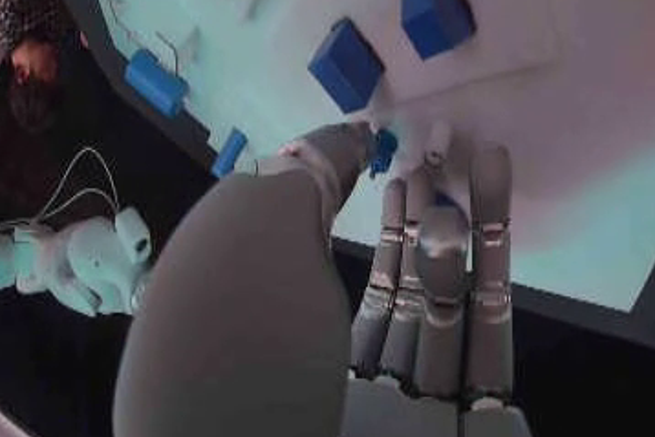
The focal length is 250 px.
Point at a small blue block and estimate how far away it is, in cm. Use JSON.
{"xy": [348, 68], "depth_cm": 7.3}
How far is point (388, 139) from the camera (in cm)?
11.1
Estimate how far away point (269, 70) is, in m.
0.124
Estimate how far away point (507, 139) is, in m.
0.076
